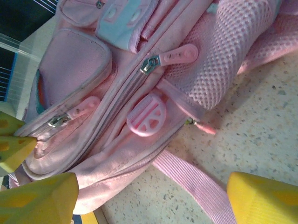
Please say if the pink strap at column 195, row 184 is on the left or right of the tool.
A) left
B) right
B
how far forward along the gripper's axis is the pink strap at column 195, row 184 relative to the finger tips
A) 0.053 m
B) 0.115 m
A
